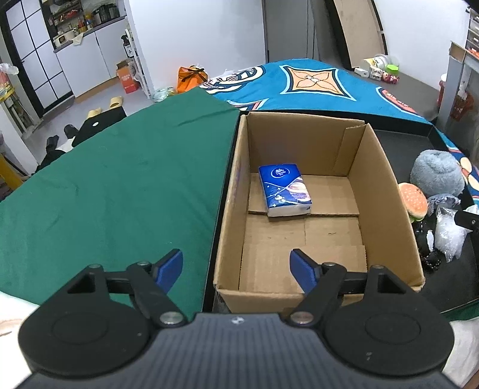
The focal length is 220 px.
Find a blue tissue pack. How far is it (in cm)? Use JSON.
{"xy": [284, 190], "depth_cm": 25.3}
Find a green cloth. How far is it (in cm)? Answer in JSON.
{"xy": [113, 185], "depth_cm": 36.0}
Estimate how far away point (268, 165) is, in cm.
29.4
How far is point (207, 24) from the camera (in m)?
1.130
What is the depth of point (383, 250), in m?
0.176
